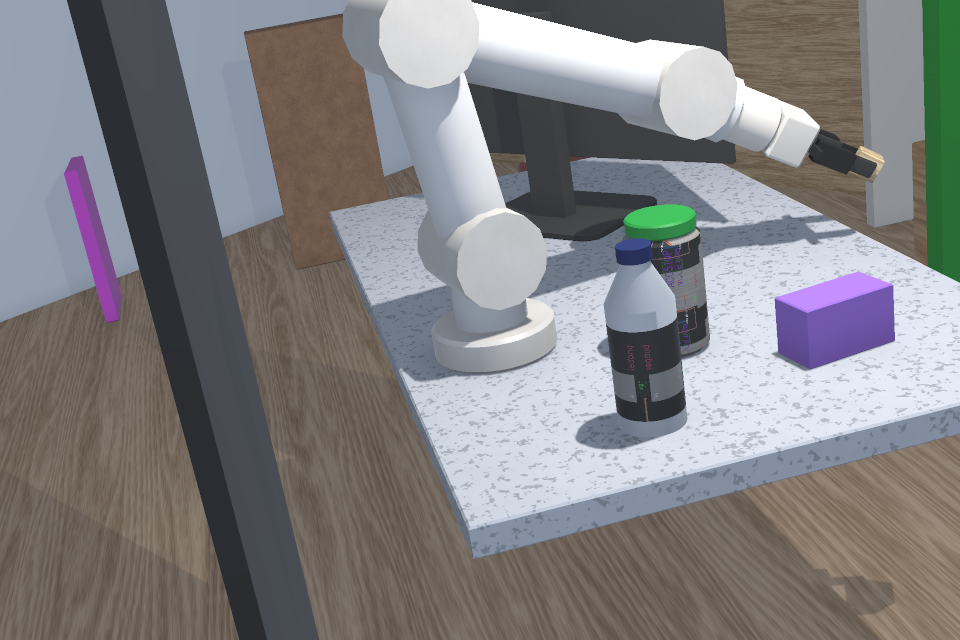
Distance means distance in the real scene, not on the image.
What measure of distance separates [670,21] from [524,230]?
0.420 metres

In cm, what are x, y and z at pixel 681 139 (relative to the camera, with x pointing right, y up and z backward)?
(24.9, 22.3, -149.7)

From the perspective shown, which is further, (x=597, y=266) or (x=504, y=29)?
(x=597, y=266)

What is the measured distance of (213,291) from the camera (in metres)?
1.274

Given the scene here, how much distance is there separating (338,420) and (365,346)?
18.62 inches

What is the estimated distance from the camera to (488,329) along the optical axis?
1219 mm

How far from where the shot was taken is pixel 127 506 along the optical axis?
2.760m

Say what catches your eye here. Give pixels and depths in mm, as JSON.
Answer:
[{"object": "bottle", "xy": [644, 345], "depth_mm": 1003}]

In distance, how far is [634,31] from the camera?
1482 millimetres

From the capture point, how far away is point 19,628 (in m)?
2.351

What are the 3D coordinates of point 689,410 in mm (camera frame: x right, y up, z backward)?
(185, -80, -1069)

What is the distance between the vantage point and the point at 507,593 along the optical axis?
2.209m

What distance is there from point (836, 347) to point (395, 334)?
485 mm

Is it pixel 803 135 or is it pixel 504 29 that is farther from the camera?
pixel 803 135

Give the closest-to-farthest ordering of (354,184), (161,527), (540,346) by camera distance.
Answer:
(540,346) → (161,527) → (354,184)

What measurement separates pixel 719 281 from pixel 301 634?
0.673 m

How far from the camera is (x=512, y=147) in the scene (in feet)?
5.504

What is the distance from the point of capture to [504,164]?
5178mm
